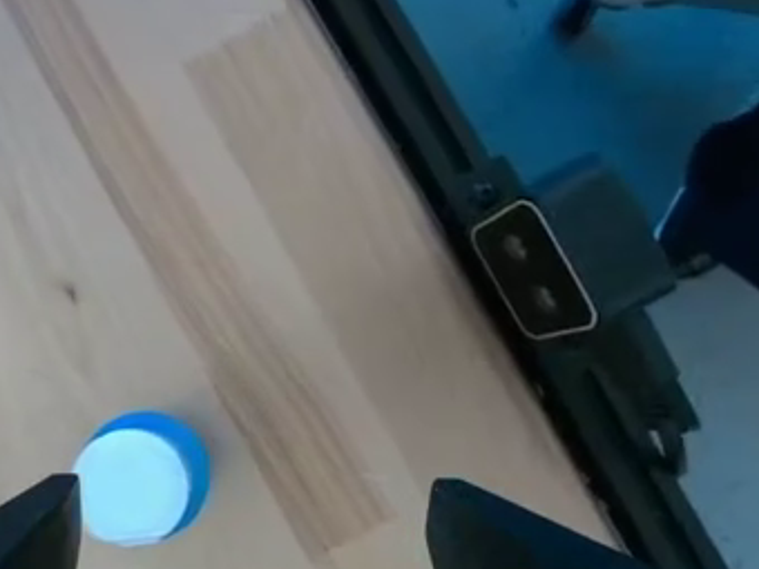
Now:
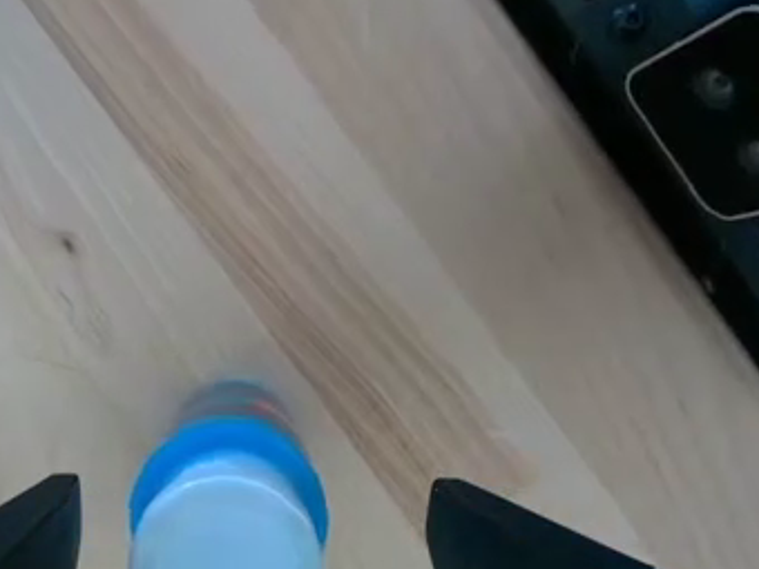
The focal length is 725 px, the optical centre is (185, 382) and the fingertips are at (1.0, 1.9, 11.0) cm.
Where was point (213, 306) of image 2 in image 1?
[169, 352]
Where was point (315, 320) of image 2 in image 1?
[243, 372]
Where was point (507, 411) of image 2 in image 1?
[377, 459]
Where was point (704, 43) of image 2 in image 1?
[506, 218]
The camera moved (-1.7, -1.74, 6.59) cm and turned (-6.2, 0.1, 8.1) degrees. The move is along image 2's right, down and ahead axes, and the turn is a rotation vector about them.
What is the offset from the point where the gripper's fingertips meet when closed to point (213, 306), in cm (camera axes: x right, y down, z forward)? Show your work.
In image 1: (169, 352)
Lens distortion: small
With the camera's turn undone = (169, 352) rotated by (6.2, -0.1, -8.1) degrees = (158, 276)
Shift in x = 158 - 213 = -55 px
Pixels from centre = 158 - 185 = -27 px
Depth = (focal length * move right - pixels from centre * move ahead) / shift = (725 * (-1.7) - (-27) * 6.59) / (-55) = (-1232.5 - (-177.93)) / (-55) = -1054.57 / (-55) = 19.2 cm
Right of the camera = (x - centre x) * depth / focal length = (213 - 185) * 19.2 / 725 = 0.7 cm
Down from the camera = (y - centre y) * depth / focal length = (306 - 382) * 19.2 / 725 = -2.0 cm
Offset = (right, down, depth) - fingertips = (0.7, -2.0, 19.2) - (1.0, 1.9, 11.0) = (-0.3, -3.9, 8.2) cm
Would closing now pinch that exact spot? no
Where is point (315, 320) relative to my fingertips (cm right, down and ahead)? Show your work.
In image 1: (243, 372)
Lens distortion: small
With the camera's turn undone = (243, 372) rotated by (6.2, -0.1, -8.1) degrees = (235, 285)
Shift in x = 235 - 315 = -80 px
Pixels from centre = 235 - 185 = 50 px
Depth = (focal length * move right - pixels from centre * move ahead) / shift = (725 * (-1.7) - 50 * 6.59) / (-80) = (-1232.5 - 329.5) / (-80) = -1562 / (-80) = 19.5 cm
Right of the camera = (x - centre x) * depth / focal length = (315 - 185) * 19.5 / 725 = 3.5 cm
Down from the camera = (y - centre y) * depth / focal length = (320 - 382) * 19.5 / 725 = -1.7 cm
Offset = (right, down, depth) - fingertips = (3.5, -1.7, 19.5) - (1.0, 1.9, 11.0) = (2.5, -3.6, 8.5) cm
Would closing now pinch that exact spot? no
